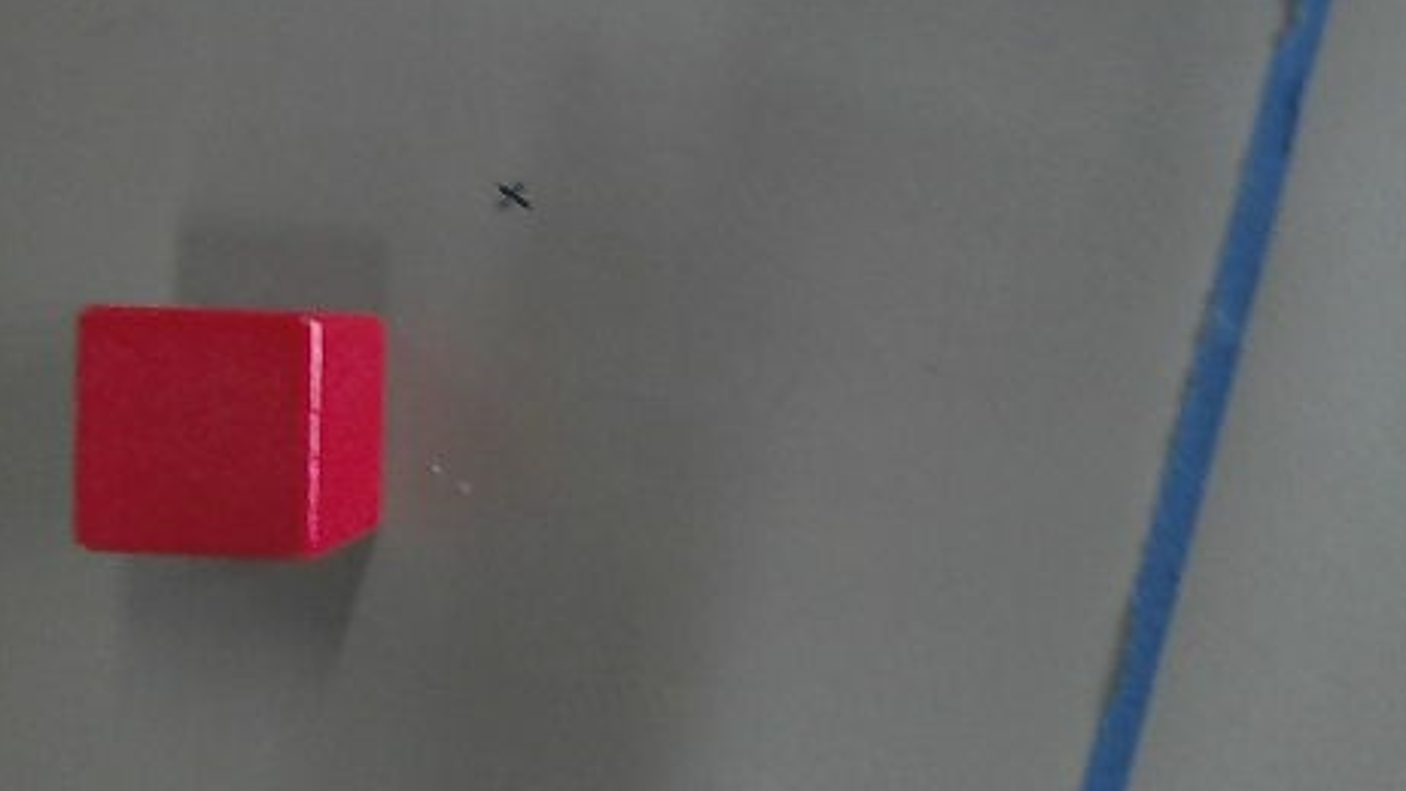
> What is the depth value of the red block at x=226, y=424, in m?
0.28 m.
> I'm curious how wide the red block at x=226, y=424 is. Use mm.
64 mm.
